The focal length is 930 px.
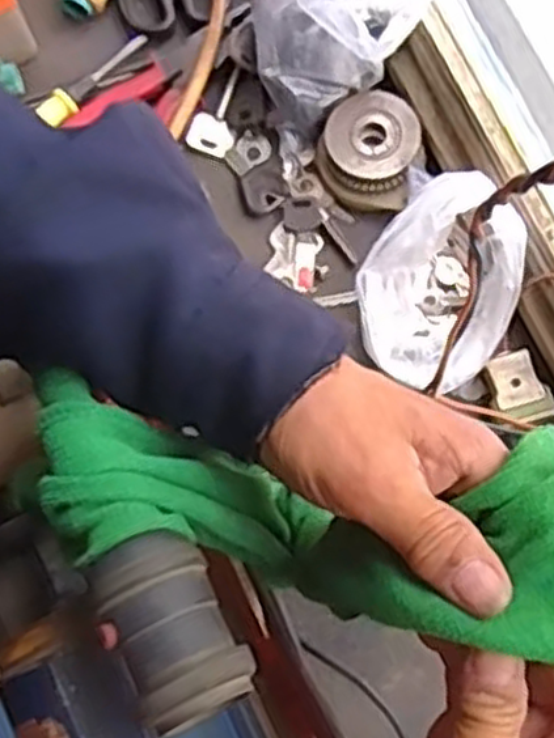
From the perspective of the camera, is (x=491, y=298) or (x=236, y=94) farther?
(x=236, y=94)

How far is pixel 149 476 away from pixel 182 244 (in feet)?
0.264

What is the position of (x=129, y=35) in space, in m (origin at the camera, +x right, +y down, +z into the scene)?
(-0.090, -0.205, 0.596)

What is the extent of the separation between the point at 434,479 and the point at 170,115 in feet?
1.087

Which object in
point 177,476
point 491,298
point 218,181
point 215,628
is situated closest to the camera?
point 215,628

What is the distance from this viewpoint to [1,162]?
0.312m

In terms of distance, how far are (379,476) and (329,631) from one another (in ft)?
0.749

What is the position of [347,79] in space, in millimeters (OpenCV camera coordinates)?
(41, -166, 542)

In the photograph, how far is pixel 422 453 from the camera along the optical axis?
0.317 metres

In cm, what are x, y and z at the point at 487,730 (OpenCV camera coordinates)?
(6.9, 11.9, 29.7)

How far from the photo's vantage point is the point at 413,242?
1.668ft

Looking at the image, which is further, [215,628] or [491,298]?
[491,298]

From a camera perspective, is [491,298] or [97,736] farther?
[491,298]

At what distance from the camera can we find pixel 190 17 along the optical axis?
0.587m

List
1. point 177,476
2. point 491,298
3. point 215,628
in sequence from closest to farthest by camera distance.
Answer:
point 215,628 < point 177,476 < point 491,298

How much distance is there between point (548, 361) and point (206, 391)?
256mm

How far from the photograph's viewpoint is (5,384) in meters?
0.496

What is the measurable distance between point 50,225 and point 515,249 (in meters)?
0.276

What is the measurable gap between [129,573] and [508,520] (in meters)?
0.127

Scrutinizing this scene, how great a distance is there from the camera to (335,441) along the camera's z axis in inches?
11.95

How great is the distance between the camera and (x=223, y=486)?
1.163ft

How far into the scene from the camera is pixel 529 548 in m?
0.304

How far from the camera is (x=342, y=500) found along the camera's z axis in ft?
0.997
